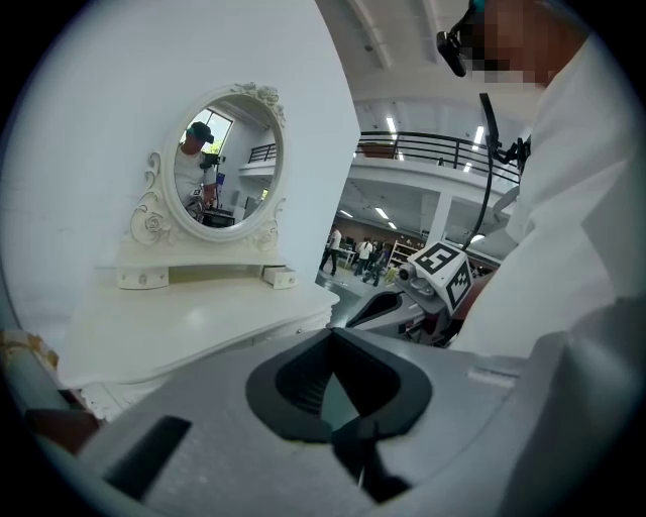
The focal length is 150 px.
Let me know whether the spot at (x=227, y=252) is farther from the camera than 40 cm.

yes

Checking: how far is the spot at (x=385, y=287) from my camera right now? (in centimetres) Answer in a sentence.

The camera is separated from the spot at (x=385, y=287) by 23.6 cm.

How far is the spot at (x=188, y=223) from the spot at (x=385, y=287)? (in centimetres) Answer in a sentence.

The distance of the spot at (x=188, y=223) from the spot at (x=385, y=287) is about 67.2 cm.

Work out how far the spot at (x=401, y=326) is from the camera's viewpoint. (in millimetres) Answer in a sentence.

From where the picture was taken, the spot at (x=401, y=326) is about 181 mm away.

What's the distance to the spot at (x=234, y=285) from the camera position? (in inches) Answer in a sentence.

The spot at (x=234, y=285) appears at a camera distance of 22.5 in.

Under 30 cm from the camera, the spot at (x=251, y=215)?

no

